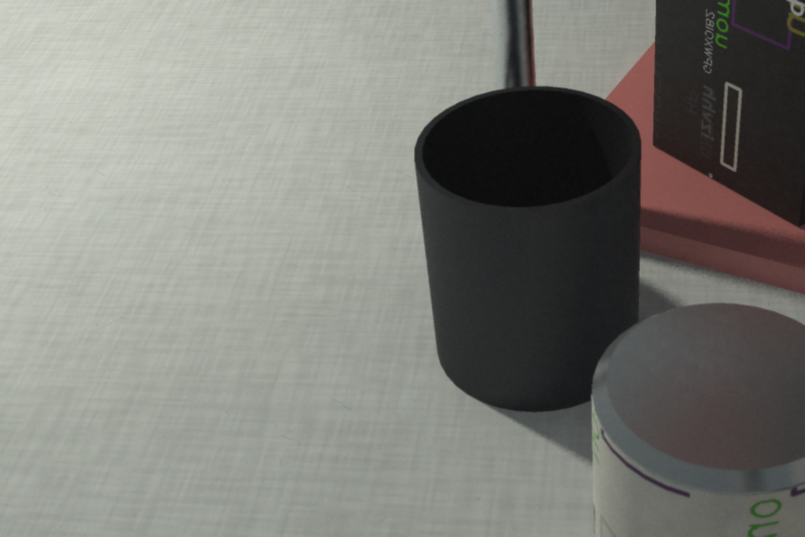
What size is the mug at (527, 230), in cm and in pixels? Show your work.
Physical size ~ 12.8 cm
Edges: (527, 86), (527, 411)
Size in pixels = 411 - 86 = 325 px
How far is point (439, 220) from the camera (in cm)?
46.3
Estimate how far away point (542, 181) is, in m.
0.529
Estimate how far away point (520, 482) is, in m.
0.474
